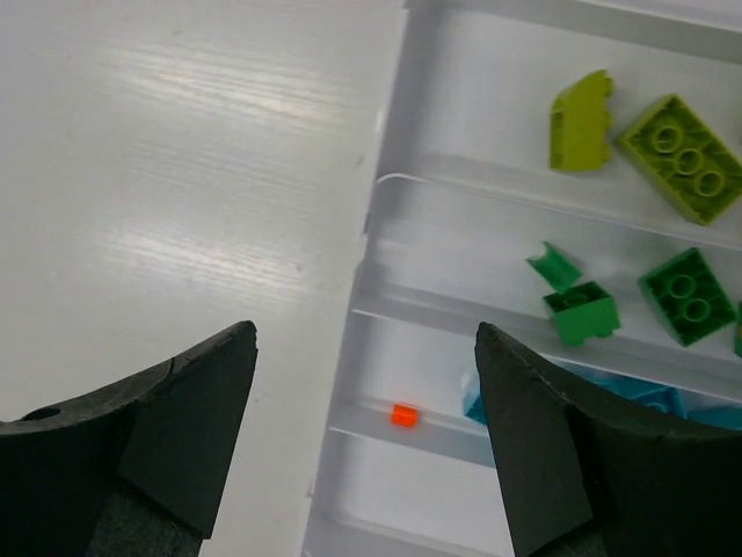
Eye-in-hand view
Q1. In photo terms, if a rope tied to the small green lego located at (581,118) is pulled leftwards, does the small green lego located at (581,118) move toward the centre or away from the centre?
A1. toward the centre

Q2. Working rightmost-first in the camera view, which should be grasped before the other, the small green lego located at (581,118) or the small orange lego located at (402,417)?
A2. the small green lego

